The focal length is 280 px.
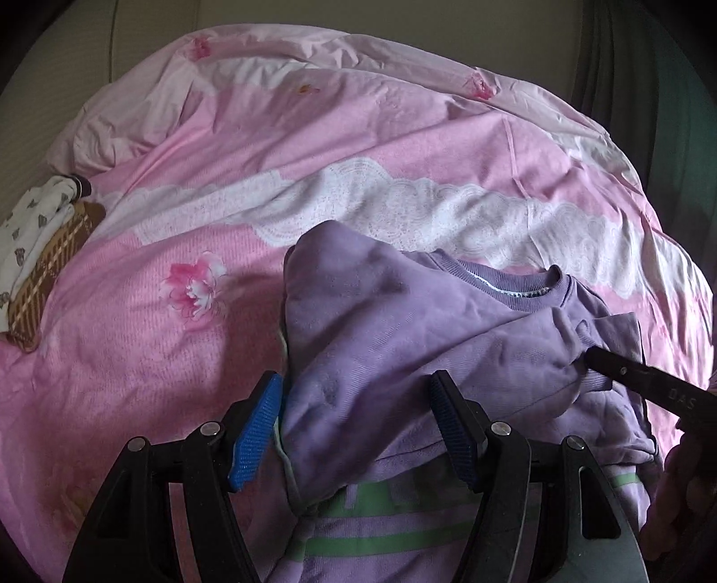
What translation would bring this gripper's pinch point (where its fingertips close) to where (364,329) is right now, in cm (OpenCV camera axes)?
(0.5, -2.3, -0.3)

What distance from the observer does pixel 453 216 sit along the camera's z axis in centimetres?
28.5

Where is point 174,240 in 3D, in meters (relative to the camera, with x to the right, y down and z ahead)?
(-0.165, -0.058, 0.209)

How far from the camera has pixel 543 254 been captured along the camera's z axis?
261 millimetres

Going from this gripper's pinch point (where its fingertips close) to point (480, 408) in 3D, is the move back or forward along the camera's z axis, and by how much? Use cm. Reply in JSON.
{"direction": "back", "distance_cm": 4.6}

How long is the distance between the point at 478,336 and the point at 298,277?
10.5 centimetres

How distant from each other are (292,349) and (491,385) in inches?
4.06

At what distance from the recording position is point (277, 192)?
0.28 metres

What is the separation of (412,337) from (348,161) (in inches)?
9.74

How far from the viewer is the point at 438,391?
0.10 meters

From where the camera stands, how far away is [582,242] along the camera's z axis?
268mm

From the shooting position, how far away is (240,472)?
0.214 feet

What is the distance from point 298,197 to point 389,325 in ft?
0.64

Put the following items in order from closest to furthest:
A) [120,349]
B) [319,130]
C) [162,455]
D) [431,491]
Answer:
1. [162,455]
2. [431,491]
3. [120,349]
4. [319,130]

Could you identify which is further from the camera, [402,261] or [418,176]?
[418,176]

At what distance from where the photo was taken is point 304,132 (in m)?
0.33

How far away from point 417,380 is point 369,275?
0.06 meters

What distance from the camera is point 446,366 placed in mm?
124

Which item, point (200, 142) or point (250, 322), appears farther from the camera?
point (200, 142)

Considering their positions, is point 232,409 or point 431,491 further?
point 431,491

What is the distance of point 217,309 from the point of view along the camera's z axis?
0.19 metres

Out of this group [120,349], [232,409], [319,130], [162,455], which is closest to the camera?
[162,455]

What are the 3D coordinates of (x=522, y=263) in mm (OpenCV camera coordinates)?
(180, -44, 255)

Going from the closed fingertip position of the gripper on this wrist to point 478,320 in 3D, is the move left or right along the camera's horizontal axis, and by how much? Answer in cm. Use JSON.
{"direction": "right", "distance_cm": 7.2}

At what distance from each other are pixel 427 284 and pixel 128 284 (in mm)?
225

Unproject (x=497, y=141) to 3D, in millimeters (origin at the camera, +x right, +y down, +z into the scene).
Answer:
(221, -252, 330)

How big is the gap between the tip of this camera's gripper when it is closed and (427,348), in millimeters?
38
